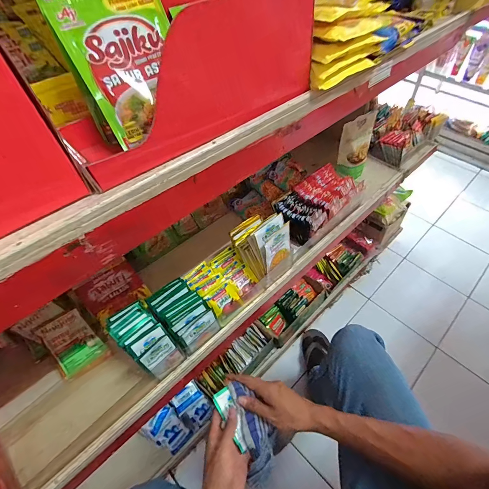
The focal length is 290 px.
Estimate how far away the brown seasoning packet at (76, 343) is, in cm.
58.0
